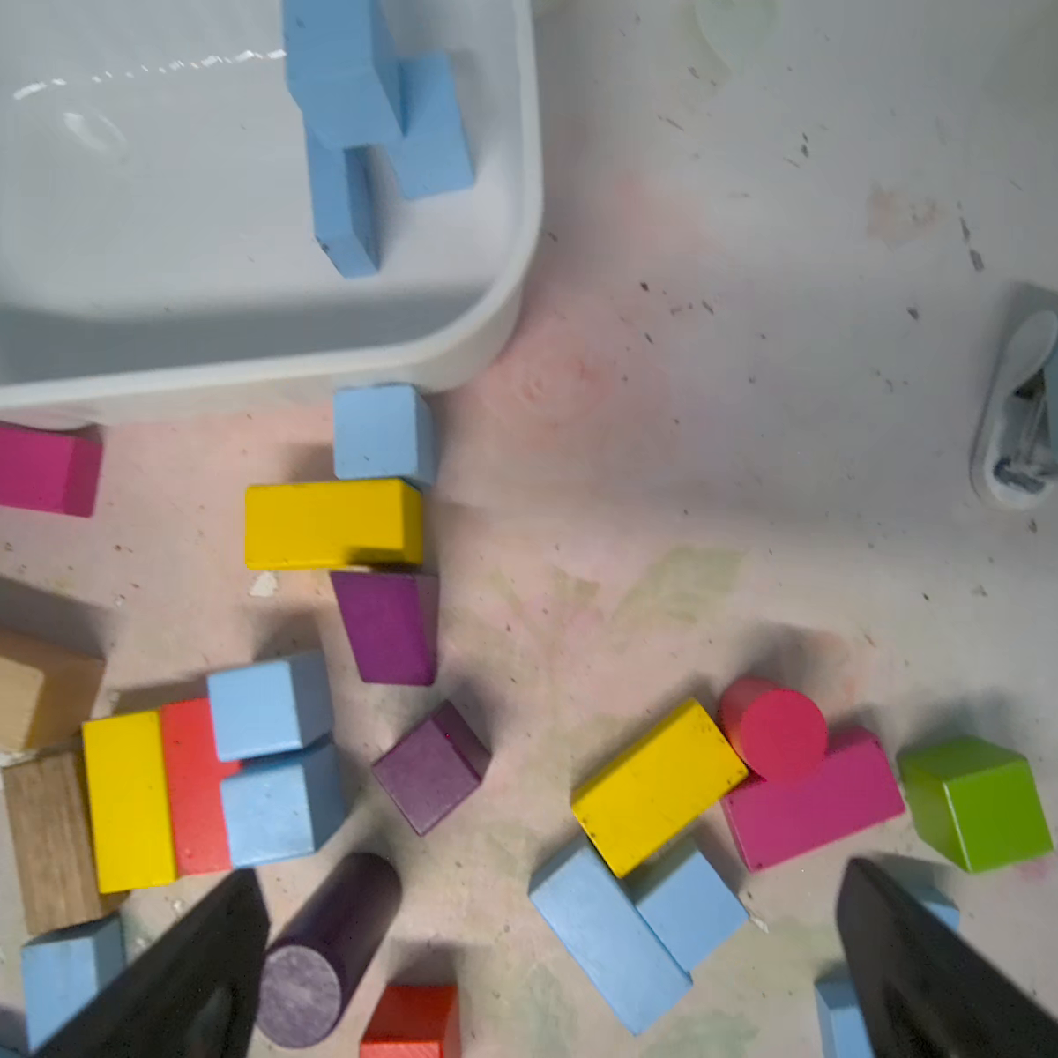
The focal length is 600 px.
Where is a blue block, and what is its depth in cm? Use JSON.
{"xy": [578, 897], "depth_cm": 21.3}
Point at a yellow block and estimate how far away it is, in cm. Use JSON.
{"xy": [679, 769], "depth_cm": 21.6}
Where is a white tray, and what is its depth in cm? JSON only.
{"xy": [44, 251], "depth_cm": 25.0}
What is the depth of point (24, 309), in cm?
25.1
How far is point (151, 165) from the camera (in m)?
0.250
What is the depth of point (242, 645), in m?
0.240
